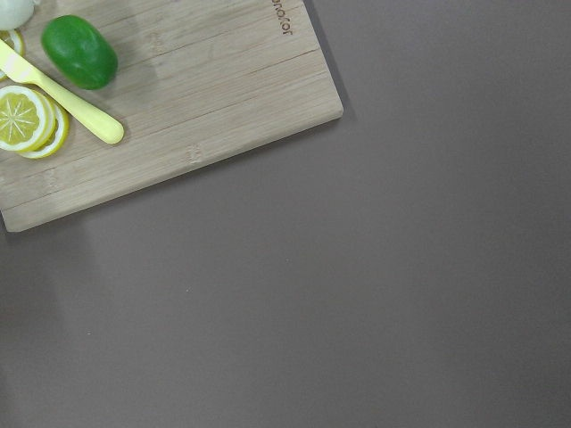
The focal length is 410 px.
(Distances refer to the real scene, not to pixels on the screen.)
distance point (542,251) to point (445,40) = 22 centimeters
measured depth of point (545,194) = 39 centimeters
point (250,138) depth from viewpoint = 38 centimeters
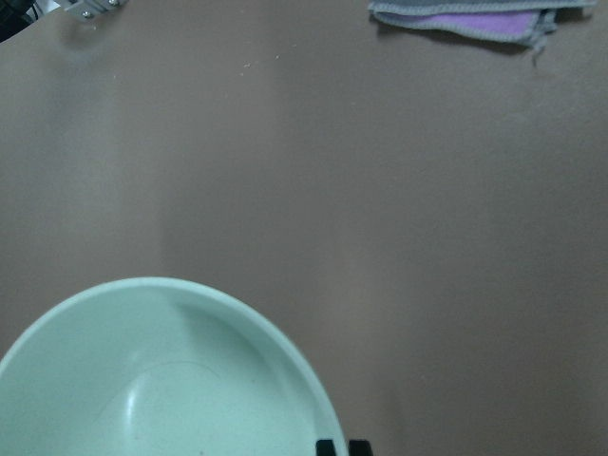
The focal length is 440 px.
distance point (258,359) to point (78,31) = 41 centimeters
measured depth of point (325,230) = 32 centimeters
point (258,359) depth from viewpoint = 20 centimeters
